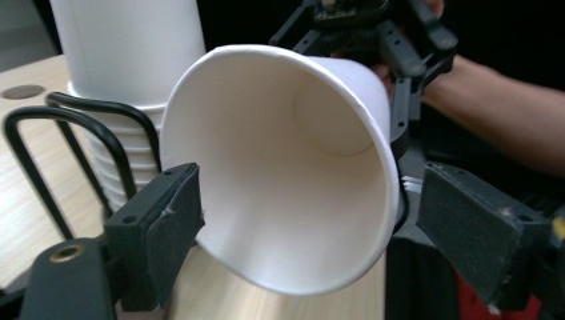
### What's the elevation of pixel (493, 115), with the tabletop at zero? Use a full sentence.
Measured up from the tabletop, pixel (493, 115) is at 3.7 inches.

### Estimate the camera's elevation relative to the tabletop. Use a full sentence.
The camera is 8.2 inches above the tabletop.

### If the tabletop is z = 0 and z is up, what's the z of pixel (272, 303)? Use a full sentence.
Measured up from the tabletop, pixel (272, 303) is at 0.0 inches.

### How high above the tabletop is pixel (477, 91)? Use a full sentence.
Pixel (477, 91) is 4.5 inches above the tabletop.

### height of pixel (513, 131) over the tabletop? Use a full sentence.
Measured up from the tabletop, pixel (513, 131) is at 3.2 inches.

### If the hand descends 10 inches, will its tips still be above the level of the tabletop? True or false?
False

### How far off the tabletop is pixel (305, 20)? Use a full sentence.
Measured up from the tabletop, pixel (305, 20) is at 6.5 inches.

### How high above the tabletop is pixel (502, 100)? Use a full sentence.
Relative to the tabletop, the height of pixel (502, 100) is 4.3 inches.

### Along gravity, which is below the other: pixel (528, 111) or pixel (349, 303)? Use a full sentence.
Of pixel (528, 111) and pixel (349, 303), pixel (349, 303) is lower.

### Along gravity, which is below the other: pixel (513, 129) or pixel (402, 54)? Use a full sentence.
The one that's lower is pixel (513, 129).

